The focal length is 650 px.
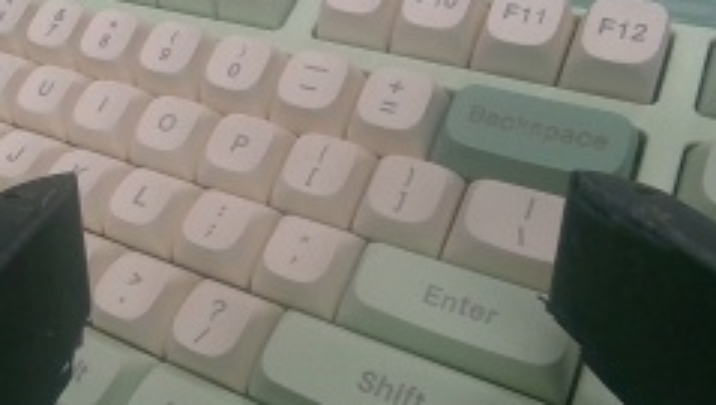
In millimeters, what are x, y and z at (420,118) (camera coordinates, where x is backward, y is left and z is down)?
(-134, -12, -17)

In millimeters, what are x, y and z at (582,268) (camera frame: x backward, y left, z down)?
(-89, -29, 9)

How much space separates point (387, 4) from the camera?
15.0 cm

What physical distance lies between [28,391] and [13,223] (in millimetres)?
20

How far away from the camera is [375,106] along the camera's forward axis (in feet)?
0.450

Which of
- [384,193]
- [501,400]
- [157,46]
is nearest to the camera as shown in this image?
[501,400]

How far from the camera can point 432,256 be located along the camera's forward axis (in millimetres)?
127

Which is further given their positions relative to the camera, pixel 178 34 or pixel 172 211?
pixel 178 34

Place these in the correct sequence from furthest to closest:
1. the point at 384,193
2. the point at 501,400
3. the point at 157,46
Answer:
1. the point at 157,46
2. the point at 384,193
3. the point at 501,400

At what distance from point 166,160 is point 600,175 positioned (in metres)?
0.090

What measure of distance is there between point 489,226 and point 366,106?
36 millimetres

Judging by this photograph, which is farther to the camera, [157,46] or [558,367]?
[157,46]

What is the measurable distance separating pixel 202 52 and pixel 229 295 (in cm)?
6.3

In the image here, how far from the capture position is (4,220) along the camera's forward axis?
0.075m

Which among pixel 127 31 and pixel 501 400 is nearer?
pixel 501 400

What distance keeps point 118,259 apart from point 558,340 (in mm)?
84

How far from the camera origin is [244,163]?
0.136 m

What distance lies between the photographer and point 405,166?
0.131 meters

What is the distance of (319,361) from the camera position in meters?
0.113

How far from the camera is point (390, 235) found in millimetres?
128

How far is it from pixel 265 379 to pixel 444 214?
45 millimetres

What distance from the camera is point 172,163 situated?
0.142 m

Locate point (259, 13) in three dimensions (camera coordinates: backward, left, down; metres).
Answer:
(-0.161, 0.025, -0.047)
